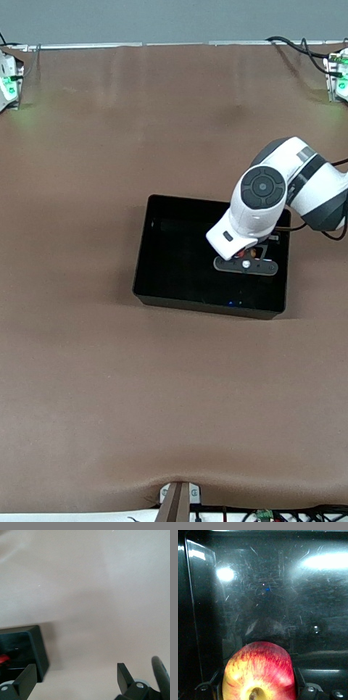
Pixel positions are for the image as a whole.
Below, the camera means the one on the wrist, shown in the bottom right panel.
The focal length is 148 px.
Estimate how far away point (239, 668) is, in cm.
12.0
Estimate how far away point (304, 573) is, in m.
0.165
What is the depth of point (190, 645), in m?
0.176
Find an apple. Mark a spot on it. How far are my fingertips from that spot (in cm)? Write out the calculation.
Where the fingertips would meet: at (261, 678), depth ≈ 16.4 cm
Apple: at (258, 679), depth ≈ 11.8 cm
Ahead = object depth - fingertip depth = 11.8 - 16.4 = -4.6 cm
Right of the fingertips ≈ 0.1 cm
Down from the fingertips ≈ -1.7 cm
Straight-line distance = sqrt(ahead^2 + right^2 + down^2) = sqrt((-4.6)^2 + 0.1^2 + (-1.7)^2) = 4.9 cm
